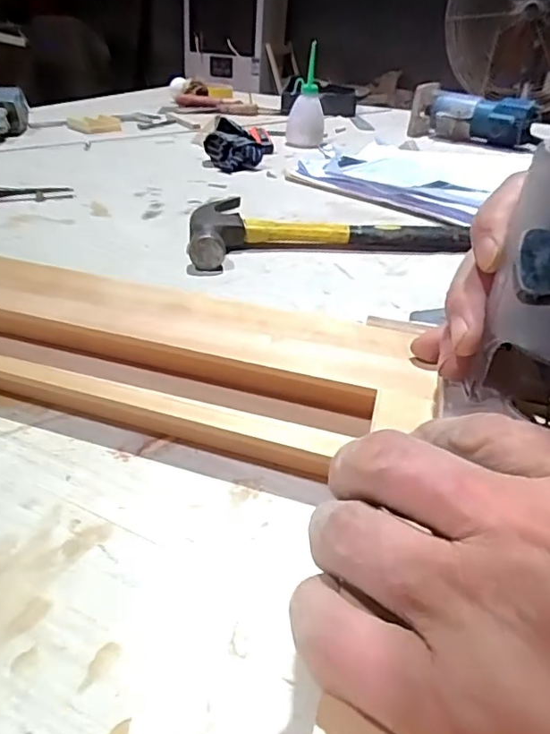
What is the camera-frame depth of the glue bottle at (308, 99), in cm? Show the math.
Opposite edges: (313, 40), (313, 148)
Real size across the line of sight ≈ 17.6 cm
Size in pixels = 148 - 40 = 108 px
Focal length ≈ 550 px
Depth = focal length × real size / size in pixels = 550 × 17.6 / 108 = 89.6 cm
